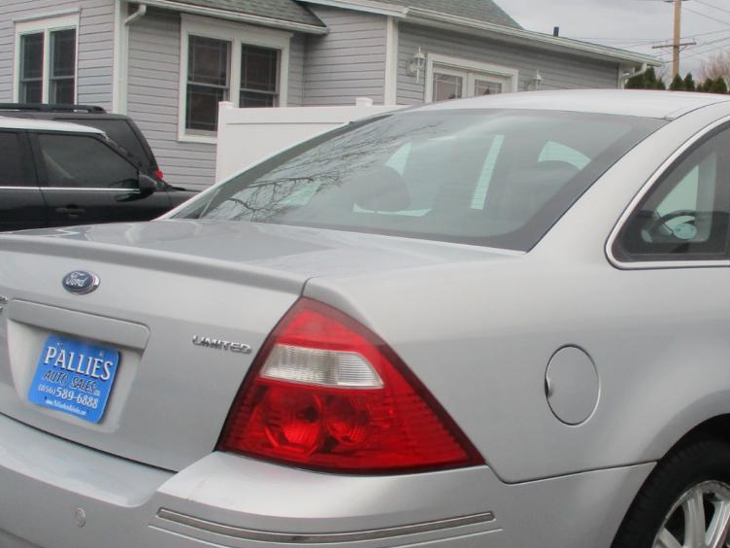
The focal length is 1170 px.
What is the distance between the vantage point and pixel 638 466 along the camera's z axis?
245 cm

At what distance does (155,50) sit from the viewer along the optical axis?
15.3 meters

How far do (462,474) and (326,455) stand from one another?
10.4 inches

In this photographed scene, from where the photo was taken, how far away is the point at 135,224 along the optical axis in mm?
3112

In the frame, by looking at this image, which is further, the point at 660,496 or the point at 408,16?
the point at 408,16

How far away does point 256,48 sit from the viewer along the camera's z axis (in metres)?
16.4

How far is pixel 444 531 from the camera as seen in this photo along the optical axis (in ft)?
7.17

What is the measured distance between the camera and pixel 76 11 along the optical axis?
1592 cm

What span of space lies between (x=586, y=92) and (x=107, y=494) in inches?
77.7

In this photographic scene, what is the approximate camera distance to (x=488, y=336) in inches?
90.0

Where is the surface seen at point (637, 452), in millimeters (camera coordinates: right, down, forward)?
(582, 382, 2448)

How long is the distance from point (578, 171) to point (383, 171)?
0.61 meters

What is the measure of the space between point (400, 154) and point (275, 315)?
47.2 inches

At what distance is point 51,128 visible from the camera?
30.6ft

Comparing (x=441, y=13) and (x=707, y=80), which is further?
(x=707, y=80)

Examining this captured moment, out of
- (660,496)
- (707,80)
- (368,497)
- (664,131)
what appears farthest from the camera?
(707,80)

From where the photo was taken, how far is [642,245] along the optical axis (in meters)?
2.72

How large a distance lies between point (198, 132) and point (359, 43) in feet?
8.18

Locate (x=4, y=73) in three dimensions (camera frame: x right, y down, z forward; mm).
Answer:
(-5177, -2894, 17612)

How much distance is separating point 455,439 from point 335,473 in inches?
9.3

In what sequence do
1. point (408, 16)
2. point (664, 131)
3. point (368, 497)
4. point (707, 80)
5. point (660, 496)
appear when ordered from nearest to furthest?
1. point (368, 497)
2. point (660, 496)
3. point (664, 131)
4. point (408, 16)
5. point (707, 80)

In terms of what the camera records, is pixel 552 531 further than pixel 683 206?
No

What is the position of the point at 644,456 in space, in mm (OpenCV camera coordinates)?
(601, 393, 2464)
